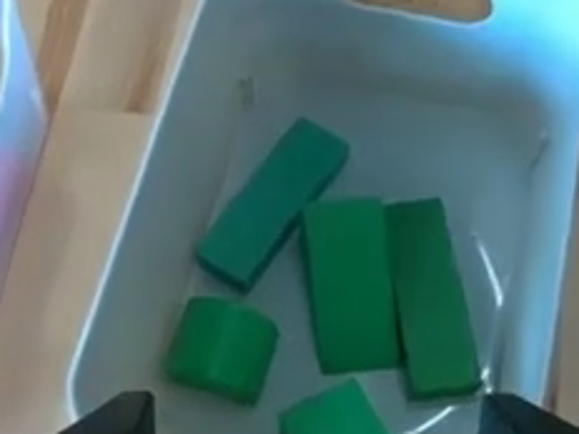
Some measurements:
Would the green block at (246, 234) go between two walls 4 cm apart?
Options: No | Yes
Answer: Yes
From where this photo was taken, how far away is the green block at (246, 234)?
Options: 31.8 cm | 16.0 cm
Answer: 31.8 cm
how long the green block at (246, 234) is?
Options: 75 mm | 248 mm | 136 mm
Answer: 75 mm
